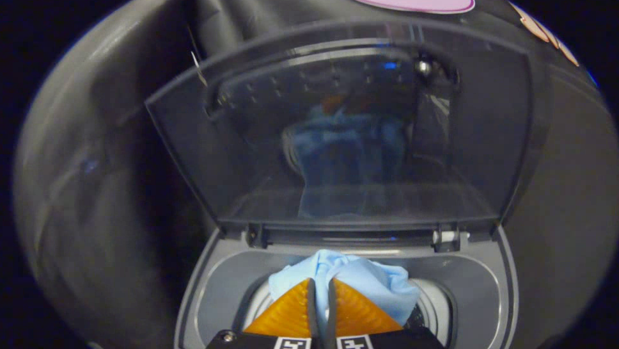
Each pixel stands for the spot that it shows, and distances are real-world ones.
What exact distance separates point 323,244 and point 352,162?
121 millimetres

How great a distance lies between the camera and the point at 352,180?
0.198 metres

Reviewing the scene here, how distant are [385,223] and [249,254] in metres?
0.170

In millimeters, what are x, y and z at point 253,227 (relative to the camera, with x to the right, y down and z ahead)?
(-79, 82, 277)

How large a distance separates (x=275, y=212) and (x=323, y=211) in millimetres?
63

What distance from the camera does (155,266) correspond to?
0.756 ft

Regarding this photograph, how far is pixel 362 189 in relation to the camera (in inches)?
7.91

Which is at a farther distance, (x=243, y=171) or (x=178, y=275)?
(x=178, y=275)

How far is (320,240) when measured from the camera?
9.47 inches

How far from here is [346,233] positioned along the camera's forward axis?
23.6cm

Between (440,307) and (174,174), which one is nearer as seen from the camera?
(440,307)

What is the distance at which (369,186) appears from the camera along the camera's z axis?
19.7 cm

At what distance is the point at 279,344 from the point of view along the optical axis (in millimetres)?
53

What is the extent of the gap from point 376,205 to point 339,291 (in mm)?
122

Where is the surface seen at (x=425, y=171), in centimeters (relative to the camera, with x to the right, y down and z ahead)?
(10.5, -0.6, 17.1)

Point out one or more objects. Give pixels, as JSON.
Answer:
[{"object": "light blue garment", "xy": [351, 276]}, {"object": "top-loading washing machine", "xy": [486, 293]}, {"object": "washing machine lid", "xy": [345, 127]}]

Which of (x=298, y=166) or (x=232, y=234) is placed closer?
(x=298, y=166)

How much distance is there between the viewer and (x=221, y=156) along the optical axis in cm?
21.4
